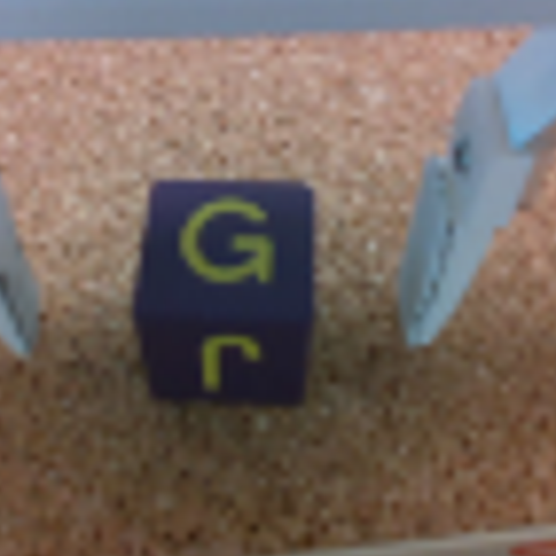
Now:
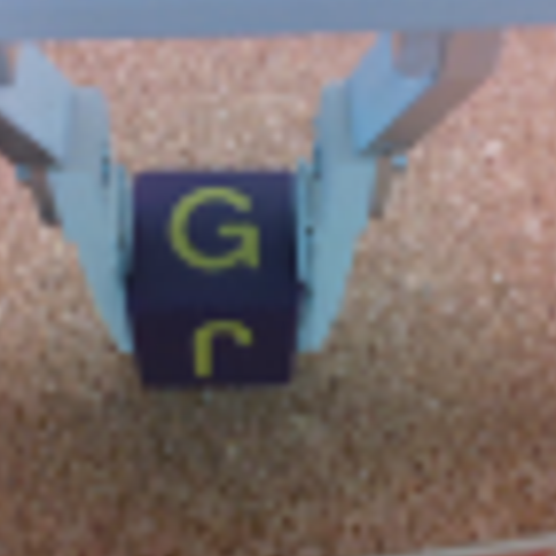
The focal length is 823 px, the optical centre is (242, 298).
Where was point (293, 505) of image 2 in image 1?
[327, 480]
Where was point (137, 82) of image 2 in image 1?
[168, 48]
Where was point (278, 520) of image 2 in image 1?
[310, 496]
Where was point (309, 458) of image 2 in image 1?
[345, 431]
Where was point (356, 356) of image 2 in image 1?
[398, 324]
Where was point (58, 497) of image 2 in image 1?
[75, 469]
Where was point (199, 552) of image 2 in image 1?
[224, 529]
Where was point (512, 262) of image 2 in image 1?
out of view
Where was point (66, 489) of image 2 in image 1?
[83, 461]
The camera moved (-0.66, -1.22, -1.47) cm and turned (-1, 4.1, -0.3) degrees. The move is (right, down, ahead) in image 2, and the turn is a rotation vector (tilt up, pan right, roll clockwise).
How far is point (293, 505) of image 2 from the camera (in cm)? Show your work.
In image 1: (327, 480)
Lens distortion: small
Corrected for the turn = (327, 480) rotated by (1, -4.1, 0.3) degrees = (267, 464)
Parallax in y = 464 - 505 = -41 px
Pixels from centre = 464 - 298 = 166 px
Depth = (focal length × move down - pixels from centre × move ahead) / parallax = (823 × (-1.22) - 166 × (-1.47)) / (-41) = (-1004.06 - (-244.02)) / (-41) = -760.04 / (-41) = 18.5 cm
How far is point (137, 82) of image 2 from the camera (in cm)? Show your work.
In image 1: (168, 48)
Lens distortion: small
Corrected for the turn = (168, 48) rotated by (1, -4.1, 0.3) degrees = (109, 29)
Parallax in y = 29 - 82 = -53 px
Pixels from centre = 29 - 298 = -269 px
Depth = (focal length × move down - pixels from centre × move ahead) / parallax = (823 × (-1.22) - (-269) × (-1.47)) / (-53) = (-1004.06 - 395.43) / (-53) = -1399.49 / (-53) = 26.4 cm
